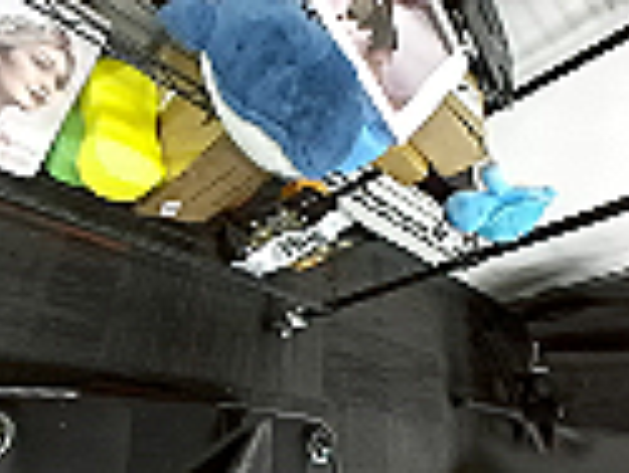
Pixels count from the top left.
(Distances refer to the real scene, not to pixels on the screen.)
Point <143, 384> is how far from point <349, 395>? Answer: 64.1 cm
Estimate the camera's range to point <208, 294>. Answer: 112.4 cm
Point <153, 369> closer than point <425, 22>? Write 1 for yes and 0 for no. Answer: 0
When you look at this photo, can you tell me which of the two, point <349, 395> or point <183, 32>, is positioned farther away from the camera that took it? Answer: Point <349, 395>
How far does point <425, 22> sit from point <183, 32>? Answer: 30.5 cm
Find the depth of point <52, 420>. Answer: 56.4 cm
